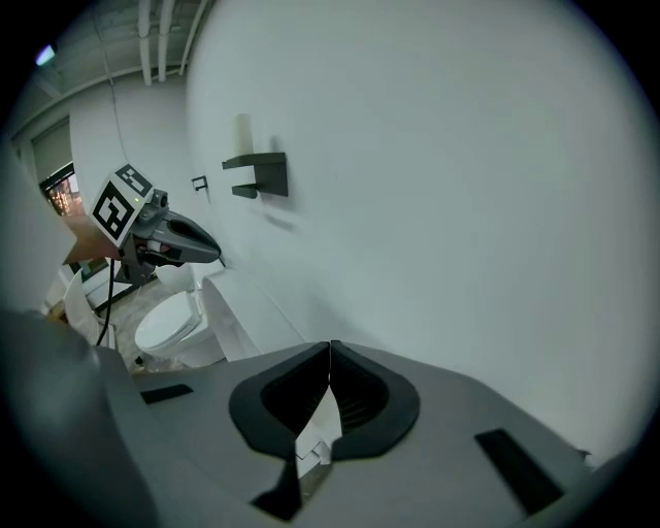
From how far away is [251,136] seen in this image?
248 millimetres

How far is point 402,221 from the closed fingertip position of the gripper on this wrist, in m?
0.177

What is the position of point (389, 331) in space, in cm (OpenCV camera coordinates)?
(12.1, 13.5, 30.0)

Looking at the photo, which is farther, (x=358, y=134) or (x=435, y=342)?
(x=435, y=342)

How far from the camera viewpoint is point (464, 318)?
0.182 metres

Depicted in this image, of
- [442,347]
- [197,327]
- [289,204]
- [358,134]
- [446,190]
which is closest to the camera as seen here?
[446,190]

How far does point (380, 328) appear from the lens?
1.035 feet

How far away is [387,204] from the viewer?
0.654 ft

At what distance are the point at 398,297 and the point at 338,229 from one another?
0.522 feet

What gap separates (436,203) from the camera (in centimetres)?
15.6

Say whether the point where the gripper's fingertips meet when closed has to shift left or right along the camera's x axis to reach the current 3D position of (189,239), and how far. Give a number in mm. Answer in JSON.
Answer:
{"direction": "left", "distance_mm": 195}

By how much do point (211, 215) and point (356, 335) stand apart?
1517 millimetres

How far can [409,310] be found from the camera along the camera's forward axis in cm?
24.5

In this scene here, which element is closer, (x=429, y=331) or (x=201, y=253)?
(x=201, y=253)

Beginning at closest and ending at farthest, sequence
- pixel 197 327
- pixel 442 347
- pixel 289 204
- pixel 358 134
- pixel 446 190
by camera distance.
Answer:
pixel 446 190 → pixel 358 134 → pixel 442 347 → pixel 289 204 → pixel 197 327

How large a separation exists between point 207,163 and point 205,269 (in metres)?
0.684

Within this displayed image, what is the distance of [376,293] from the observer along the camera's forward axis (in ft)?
0.921

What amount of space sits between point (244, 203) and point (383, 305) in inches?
22.86

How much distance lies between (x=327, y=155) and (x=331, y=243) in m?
0.161

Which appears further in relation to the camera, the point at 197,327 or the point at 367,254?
the point at 197,327

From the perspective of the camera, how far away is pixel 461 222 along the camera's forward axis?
145mm

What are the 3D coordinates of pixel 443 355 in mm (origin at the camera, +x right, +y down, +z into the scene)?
(207, 163, 227)

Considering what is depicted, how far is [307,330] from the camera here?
616mm

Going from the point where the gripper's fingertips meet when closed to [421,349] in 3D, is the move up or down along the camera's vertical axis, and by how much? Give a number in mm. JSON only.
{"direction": "down", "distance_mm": 107}

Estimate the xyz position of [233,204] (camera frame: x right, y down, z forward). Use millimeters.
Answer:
(-449, -286, 625)

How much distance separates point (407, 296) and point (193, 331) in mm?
1027

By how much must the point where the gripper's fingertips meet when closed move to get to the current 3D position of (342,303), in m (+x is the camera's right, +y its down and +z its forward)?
(0.035, 0.035, 0.259)
